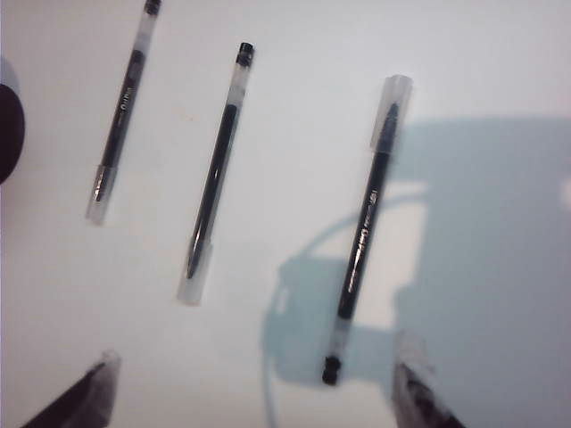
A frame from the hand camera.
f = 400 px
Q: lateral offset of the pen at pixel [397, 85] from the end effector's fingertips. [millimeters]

right: 59

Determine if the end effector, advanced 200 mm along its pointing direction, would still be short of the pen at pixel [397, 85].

No.

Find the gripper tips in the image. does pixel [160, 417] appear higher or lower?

Lower.

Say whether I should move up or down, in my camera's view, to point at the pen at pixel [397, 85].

up

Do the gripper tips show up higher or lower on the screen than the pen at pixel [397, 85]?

Lower.

